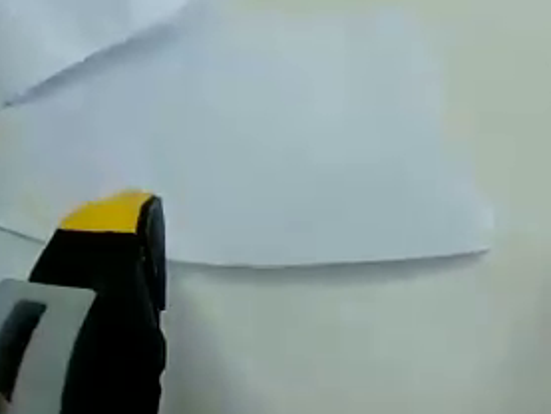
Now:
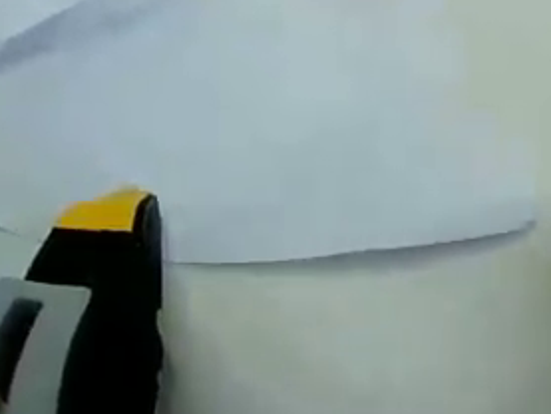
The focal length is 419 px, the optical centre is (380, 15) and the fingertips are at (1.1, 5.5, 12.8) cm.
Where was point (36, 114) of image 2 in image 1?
[74, 138]
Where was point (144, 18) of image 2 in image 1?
[163, 51]
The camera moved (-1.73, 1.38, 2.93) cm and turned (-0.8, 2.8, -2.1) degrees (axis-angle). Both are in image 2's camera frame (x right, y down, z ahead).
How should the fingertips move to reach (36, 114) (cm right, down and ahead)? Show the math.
In image 1: (74, 138)
Lens distortion: too large to triangulate
Estimated depth ≈ 14.2 cm
Right of the camera ≈ -16.0 cm
Down from the camera ≈ 4.6 cm
Offset = (right, down, depth) − fingertips = (-16.0, 4.6, 14.2) − (1.1, 5.5, 12.8) = (-17.1, -0.9, 1.4) cm
If I closed now, would that point be between the fingertips? no
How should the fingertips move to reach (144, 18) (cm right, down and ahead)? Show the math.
In image 1: (163, 51)
Lens distortion: too large to triangulate
Estimated depth ≈ 22.7 cm
Right of the camera ≈ -14.4 cm
Down from the camera ≈ 0.2 cm
Offset = (right, down, depth) − fingertips = (-14.4, 0.2, 22.7) − (1.1, 5.5, 12.8) = (-15.5, -5.3, 9.9) cm
If I closed now, would that point be between the fingertips? no
